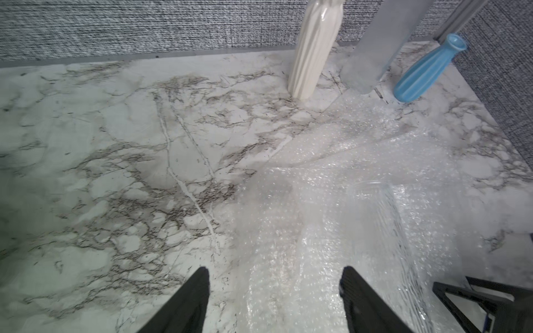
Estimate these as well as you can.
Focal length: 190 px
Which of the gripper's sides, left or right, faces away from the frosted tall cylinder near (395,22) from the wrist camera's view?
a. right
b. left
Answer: b.
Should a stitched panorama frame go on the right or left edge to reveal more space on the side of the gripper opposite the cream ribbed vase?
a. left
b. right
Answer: a.
